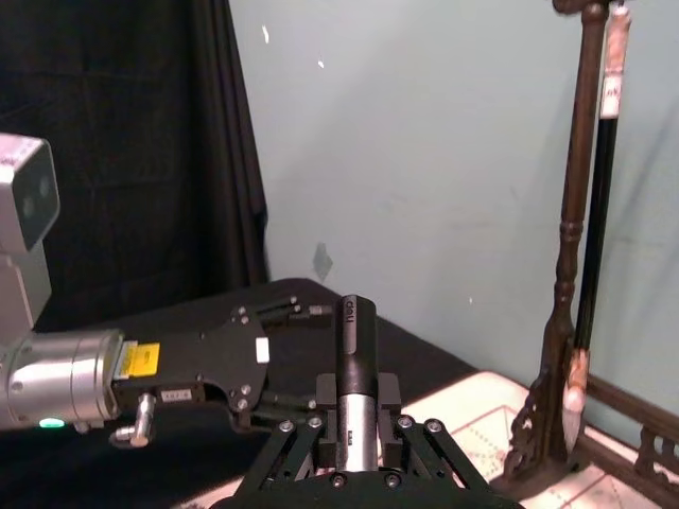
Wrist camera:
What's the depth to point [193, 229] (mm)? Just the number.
876
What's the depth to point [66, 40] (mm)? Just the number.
690
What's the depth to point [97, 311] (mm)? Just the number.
792
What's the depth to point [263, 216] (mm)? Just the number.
888
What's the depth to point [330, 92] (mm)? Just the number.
609
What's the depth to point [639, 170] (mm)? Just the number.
308
